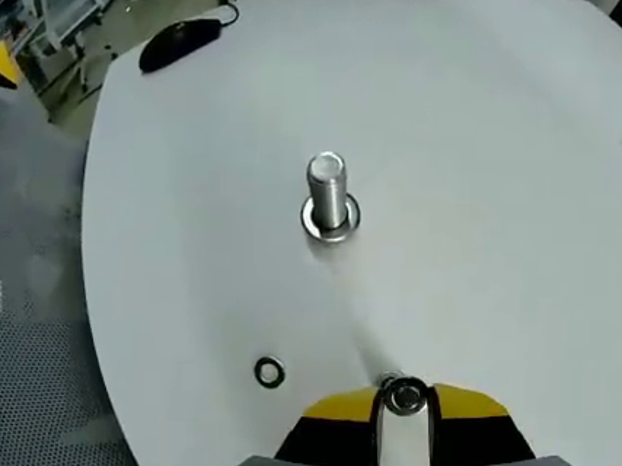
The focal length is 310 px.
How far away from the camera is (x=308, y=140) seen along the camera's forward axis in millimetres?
236

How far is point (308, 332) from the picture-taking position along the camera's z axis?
0.179m

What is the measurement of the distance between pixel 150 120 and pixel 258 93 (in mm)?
119

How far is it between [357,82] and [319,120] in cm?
5.9

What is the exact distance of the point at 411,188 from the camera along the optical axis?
0.687 feet

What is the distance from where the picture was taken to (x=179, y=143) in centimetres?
25.3

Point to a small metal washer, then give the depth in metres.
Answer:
[404, 396], 0.109 metres

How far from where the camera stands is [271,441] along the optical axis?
15.5 cm

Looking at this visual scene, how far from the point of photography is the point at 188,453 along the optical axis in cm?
15.6

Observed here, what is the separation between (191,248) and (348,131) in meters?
0.147

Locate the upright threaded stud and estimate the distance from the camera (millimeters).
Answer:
(329,191), 151 millimeters

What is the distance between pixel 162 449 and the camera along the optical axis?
0.158 m

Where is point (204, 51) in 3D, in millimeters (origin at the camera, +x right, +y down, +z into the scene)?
(-144, -216, 316)

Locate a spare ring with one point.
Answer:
(267, 372)

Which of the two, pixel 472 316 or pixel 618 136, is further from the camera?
pixel 618 136

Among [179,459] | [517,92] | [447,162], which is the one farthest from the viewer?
[517,92]

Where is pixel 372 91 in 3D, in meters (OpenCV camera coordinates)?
(0.048, -0.128, 0.254)

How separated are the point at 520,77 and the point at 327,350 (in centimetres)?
34.1

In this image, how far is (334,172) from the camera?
0.142 meters

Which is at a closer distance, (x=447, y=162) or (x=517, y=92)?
(x=447, y=162)
